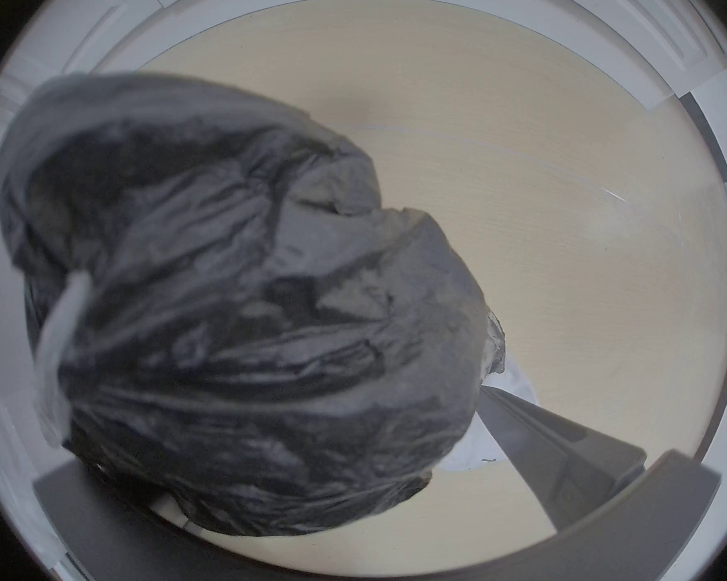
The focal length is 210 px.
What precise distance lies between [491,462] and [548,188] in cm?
23.9

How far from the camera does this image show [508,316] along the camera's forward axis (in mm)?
139

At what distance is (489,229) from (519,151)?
3.33 inches

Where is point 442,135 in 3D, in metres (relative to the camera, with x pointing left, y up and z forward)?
(-0.063, 0.124, 0.142)

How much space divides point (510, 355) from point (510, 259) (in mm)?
73

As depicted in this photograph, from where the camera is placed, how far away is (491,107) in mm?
136

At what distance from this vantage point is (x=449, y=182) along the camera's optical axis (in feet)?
0.468

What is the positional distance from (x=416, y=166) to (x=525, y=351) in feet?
0.544

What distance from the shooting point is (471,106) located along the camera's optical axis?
13.8cm

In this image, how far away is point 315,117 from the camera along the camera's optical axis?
0.488 ft

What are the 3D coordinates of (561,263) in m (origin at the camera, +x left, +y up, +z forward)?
(-0.164, 0.022, 0.136)

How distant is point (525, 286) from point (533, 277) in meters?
0.011

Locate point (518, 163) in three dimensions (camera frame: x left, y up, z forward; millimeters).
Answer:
(-129, 107, 137)

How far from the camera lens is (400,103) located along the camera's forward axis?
14.3cm

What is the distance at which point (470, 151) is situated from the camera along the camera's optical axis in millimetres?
140

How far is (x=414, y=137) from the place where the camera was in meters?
0.143

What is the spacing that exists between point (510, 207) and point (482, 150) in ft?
0.172

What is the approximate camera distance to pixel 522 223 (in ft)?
0.454
